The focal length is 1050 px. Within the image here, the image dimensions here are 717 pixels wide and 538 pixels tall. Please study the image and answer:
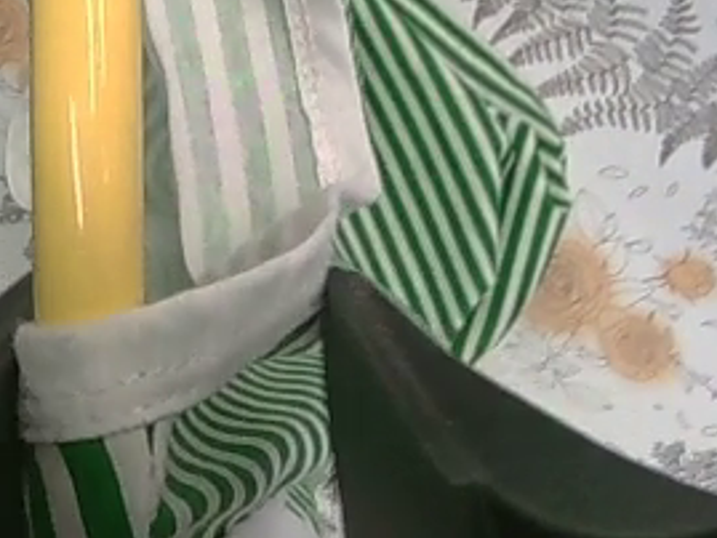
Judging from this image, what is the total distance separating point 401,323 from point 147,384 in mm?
31

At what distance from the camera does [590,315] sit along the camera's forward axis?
0.482 meters

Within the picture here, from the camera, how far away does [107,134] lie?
0.103 meters

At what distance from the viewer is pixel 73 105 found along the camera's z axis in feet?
0.335

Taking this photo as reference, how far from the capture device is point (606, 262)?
19.10 inches

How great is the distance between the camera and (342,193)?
0.138 meters

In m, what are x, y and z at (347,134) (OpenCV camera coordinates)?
(-0.002, -0.018, 0.139)

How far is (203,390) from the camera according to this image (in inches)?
4.47

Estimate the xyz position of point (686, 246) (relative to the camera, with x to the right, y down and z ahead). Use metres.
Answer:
(0.142, -0.012, 0.488)

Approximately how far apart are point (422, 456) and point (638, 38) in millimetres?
447

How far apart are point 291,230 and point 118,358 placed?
0.119ft

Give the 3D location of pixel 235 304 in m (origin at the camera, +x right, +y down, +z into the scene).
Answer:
(-0.014, 0.004, 0.116)

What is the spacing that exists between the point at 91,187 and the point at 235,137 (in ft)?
0.109

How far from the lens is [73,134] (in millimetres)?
102

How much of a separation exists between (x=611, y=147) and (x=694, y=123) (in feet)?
0.127

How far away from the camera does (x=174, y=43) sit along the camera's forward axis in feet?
0.428

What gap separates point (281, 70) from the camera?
13.7 cm
